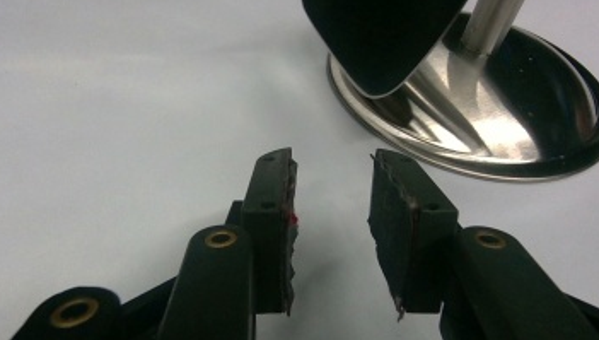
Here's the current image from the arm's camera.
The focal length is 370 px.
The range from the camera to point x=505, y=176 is 6.0 in.
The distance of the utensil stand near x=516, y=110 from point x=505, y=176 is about 1.6 in.
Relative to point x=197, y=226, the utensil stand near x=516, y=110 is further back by 1.6 in.
